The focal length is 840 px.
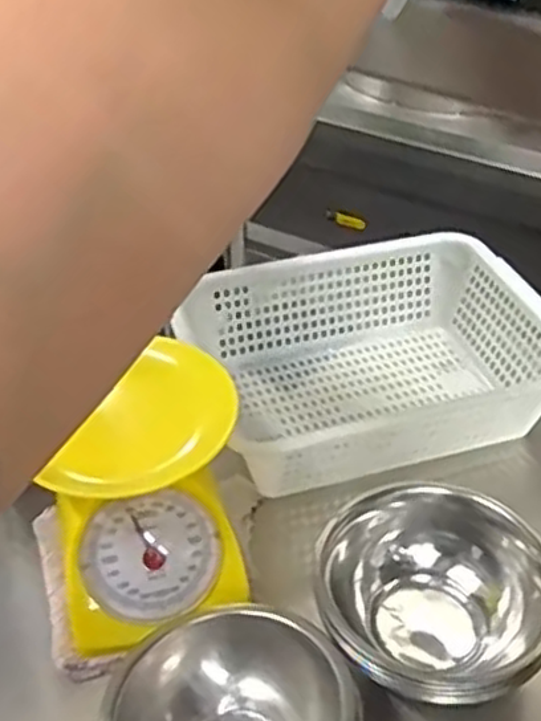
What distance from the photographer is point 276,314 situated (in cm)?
92.7

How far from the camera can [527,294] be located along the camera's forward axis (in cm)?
88.5

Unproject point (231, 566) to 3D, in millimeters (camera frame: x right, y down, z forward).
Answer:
(-31, 163, 660)

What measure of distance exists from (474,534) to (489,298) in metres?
0.389

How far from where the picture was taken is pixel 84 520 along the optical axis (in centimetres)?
62.9

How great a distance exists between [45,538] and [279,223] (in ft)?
3.715

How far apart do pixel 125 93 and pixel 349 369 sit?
0.799 m

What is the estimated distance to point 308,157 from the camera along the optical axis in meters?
1.686

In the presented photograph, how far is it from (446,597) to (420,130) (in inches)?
44.35

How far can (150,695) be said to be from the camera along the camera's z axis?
555 mm

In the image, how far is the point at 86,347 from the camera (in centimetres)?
14.2

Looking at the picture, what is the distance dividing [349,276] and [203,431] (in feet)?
1.282

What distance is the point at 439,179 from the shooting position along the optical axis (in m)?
1.619

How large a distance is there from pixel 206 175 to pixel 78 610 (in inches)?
21.69

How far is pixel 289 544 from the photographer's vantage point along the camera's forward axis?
0.759 metres

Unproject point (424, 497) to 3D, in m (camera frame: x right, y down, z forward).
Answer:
(0.119, 0.106, 0.640)

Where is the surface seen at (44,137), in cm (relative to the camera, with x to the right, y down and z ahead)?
(-3.5, -3.5, 13.3)

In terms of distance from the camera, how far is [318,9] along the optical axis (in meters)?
0.167

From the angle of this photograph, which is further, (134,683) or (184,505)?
(184,505)
